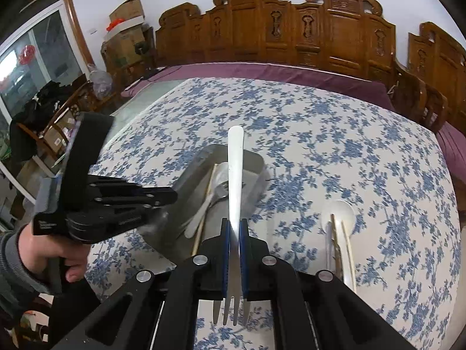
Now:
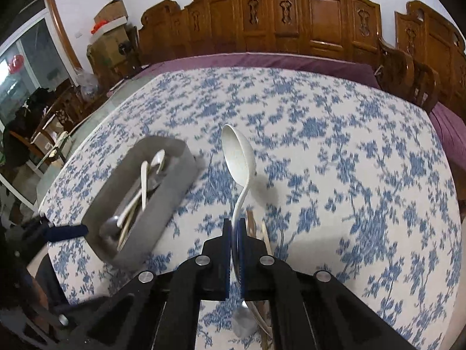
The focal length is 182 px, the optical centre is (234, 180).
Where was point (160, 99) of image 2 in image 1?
[199, 105]
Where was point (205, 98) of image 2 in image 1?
[250, 110]
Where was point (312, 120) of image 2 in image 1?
[350, 142]
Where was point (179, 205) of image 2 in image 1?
[253, 213]
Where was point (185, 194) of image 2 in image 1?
[256, 203]
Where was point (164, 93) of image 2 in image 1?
[201, 99]
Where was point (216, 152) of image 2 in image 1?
[277, 165]
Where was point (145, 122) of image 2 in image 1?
[188, 127]
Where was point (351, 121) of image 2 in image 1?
[379, 143]
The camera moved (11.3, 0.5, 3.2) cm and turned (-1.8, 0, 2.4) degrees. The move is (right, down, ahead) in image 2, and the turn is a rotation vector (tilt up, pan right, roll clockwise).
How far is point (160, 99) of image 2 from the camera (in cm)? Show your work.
In image 1: (199, 105)
Lens distortion: too large to triangulate
Depth by eye ≈ 50.4 cm
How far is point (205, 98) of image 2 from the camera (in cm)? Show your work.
In image 1: (250, 110)
Lens distortion: too large to triangulate
Depth by eye ≈ 43.7 cm
